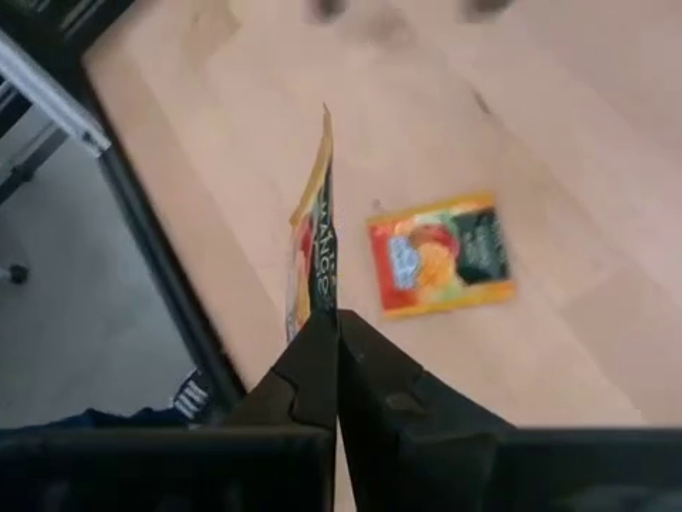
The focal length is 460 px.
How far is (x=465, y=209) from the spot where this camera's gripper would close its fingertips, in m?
0.196

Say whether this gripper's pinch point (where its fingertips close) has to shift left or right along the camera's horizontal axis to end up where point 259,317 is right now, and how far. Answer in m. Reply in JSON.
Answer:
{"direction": "left", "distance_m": 0.058}

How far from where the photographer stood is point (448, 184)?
29.3 cm

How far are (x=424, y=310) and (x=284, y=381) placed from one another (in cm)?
22.4

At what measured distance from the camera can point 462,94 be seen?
29.8 cm

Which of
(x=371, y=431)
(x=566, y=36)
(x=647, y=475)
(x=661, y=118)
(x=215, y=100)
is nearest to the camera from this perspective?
(x=647, y=475)

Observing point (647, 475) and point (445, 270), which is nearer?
point (647, 475)

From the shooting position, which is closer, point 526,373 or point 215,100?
point 526,373

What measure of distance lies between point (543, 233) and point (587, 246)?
23 millimetres

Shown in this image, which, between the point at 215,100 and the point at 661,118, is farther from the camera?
the point at 215,100

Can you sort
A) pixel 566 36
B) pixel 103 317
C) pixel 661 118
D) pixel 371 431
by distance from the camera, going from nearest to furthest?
1. pixel 371 431
2. pixel 661 118
3. pixel 566 36
4. pixel 103 317

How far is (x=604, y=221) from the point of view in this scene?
10.43 inches

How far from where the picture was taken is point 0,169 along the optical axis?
158.2 cm

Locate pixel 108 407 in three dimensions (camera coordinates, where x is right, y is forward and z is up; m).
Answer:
(-0.713, 1.356, -0.465)

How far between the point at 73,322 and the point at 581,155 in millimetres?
1568

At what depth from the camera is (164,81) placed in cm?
38.0

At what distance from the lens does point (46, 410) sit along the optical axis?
1.429 metres

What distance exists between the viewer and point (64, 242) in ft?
4.899

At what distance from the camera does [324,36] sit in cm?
33.6

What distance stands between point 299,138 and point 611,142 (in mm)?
192

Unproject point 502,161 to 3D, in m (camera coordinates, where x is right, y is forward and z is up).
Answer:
(0.096, 0.286, 0.057)

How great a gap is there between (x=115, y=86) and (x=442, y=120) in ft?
0.959

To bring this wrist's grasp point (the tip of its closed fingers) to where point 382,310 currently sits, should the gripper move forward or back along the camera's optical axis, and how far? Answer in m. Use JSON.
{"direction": "forward", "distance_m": 0.183}

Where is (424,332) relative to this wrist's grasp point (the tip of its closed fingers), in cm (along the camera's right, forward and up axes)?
(4.9, 17.5, -2.8)

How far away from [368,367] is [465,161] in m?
0.238

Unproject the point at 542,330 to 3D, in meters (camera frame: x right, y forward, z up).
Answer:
(0.110, 0.266, -0.041)

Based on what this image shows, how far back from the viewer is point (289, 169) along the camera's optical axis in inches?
12.98
